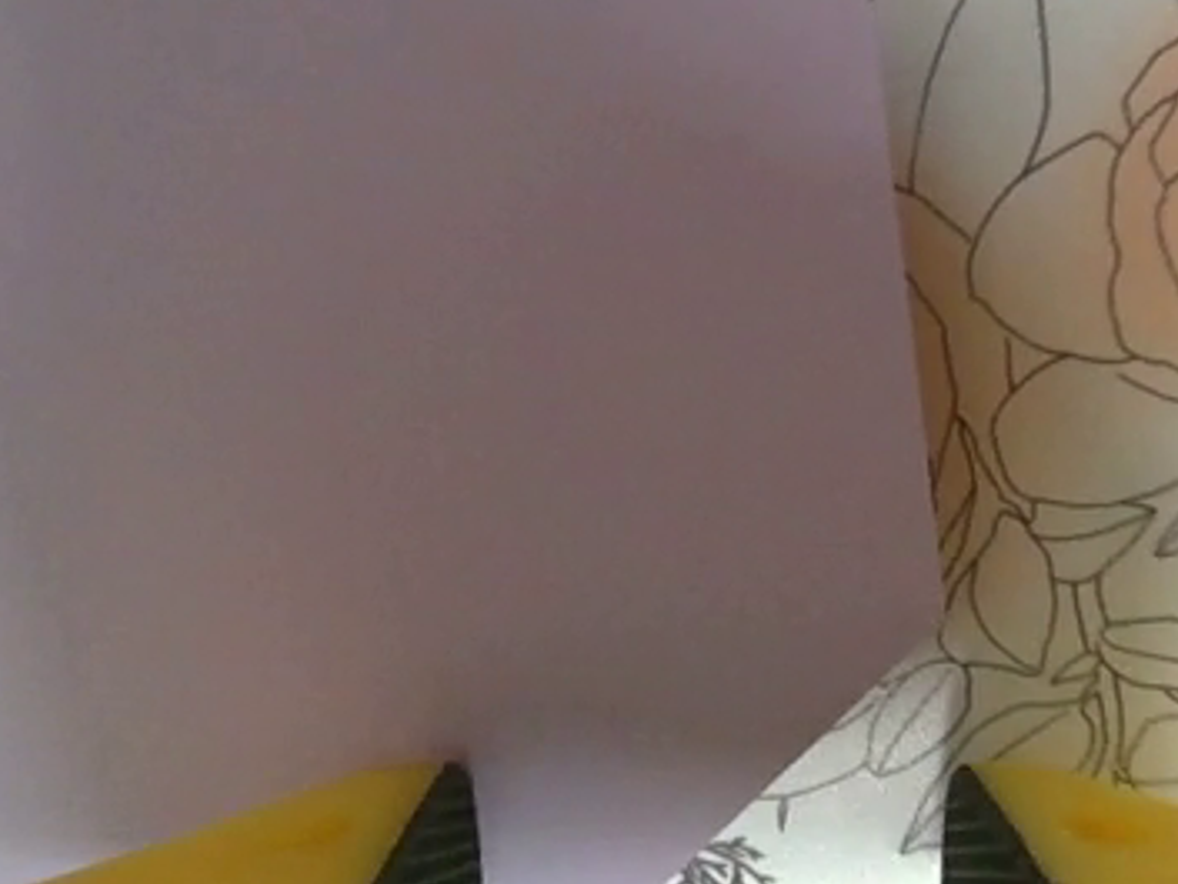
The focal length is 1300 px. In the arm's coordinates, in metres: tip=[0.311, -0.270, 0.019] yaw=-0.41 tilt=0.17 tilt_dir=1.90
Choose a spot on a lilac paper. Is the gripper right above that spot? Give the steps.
Lilac paper: pixel (258, 261)
Going straight down, the gripper lands at: (719, 785)
Offset right in the image ≈ -0.031 m
Offset up in the image ≈ 0.040 m
Image right, in the arm's axes = (cos(yaw), sin(yaw)) = (cos(-0.41), sin(-0.41)) = (0.917, -0.399)
Image up, in the arm's axes = (-sin(yaw), cos(yaw)) = (0.399, 0.917)
Move = offset right · image right + offset up · image up = -0.031 · (0.917, -0.399) + 0.040 · (0.399, 0.917) = (-0.012, 0.049) m
Target = tip + move = (0.311, -0.270) + (-0.012, 0.049) = (0.299, -0.221) m
Length of the move = √((-0.012)² + 0.049²) = 0.050 m
Lined up (within 0.02 m)? 0.050 ≥ 0.02, so no
